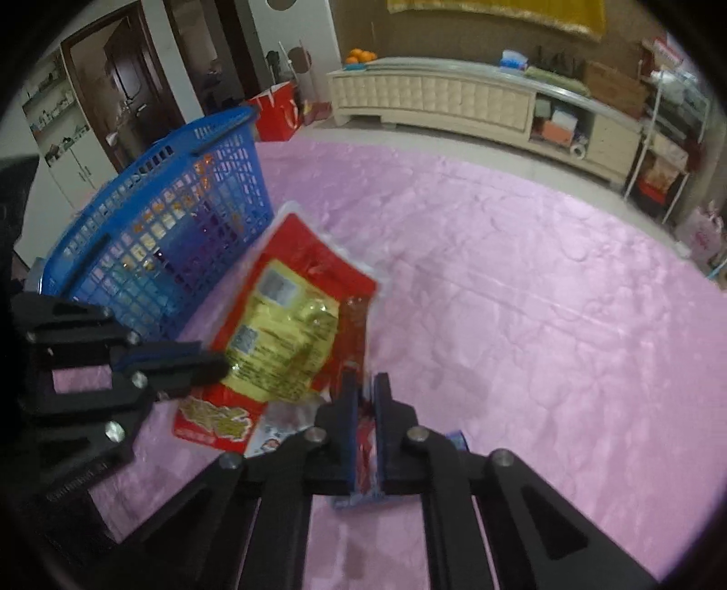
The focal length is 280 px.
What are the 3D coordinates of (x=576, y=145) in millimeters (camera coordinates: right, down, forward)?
(995, -763, 852)

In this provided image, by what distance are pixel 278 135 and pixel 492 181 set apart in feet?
4.961

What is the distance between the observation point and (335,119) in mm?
1400

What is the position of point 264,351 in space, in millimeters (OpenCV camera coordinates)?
(-55, 23, 143)

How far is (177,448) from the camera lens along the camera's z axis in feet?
0.522

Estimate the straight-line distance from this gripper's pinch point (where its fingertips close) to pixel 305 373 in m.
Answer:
0.045

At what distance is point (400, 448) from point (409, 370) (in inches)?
4.08

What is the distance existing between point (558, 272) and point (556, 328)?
0.194 ft

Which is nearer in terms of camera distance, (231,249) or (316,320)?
(316,320)

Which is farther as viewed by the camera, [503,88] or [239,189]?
[503,88]

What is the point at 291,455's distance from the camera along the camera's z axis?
0.070m

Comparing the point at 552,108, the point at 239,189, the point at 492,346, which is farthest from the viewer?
the point at 552,108

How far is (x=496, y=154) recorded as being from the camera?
106.1 centimetres

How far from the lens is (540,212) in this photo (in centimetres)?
24.2

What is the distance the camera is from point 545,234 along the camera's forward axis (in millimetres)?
225

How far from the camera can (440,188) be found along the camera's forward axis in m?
0.279

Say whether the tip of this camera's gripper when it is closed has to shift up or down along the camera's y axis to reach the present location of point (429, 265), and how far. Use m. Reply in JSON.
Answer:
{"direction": "up", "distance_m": 0.072}

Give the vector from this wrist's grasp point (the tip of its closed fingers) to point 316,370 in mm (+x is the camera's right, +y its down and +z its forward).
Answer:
(-30, 0, 30)

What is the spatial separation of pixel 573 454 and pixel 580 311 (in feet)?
0.380

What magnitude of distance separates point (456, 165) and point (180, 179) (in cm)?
29.9

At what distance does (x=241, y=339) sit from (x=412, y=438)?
4.08 inches

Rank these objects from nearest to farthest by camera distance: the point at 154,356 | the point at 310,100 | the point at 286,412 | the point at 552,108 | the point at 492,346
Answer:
1. the point at 154,356
2. the point at 286,412
3. the point at 492,346
4. the point at 552,108
5. the point at 310,100

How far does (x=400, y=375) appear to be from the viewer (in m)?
0.178

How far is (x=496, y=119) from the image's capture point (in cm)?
99.7

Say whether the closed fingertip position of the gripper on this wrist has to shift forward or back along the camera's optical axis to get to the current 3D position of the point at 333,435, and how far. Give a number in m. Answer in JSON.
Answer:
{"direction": "back", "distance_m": 0.045}

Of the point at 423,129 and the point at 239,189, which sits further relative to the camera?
the point at 423,129

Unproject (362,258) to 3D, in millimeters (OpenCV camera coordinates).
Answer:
(-2, -42, 236)
